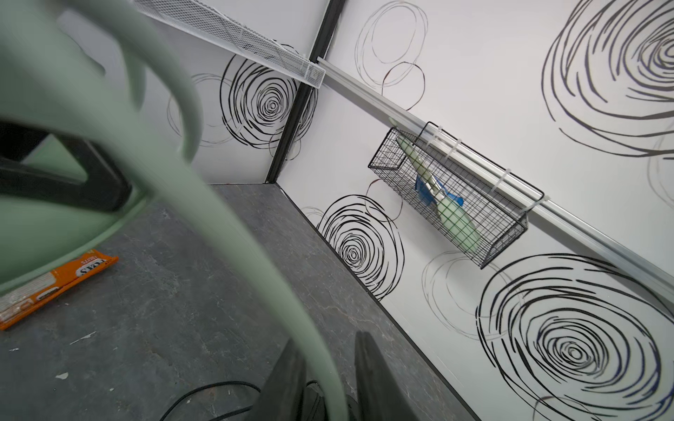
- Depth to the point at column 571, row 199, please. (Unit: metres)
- 0.428 metres.
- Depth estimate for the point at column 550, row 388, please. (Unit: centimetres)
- 47.4 centimetres.
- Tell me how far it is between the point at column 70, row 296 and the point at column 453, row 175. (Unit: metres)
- 0.715 metres.
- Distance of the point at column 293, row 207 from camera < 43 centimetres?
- No.
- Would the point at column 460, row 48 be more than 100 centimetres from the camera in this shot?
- No.
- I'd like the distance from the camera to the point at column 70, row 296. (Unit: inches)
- 13.8 inches.
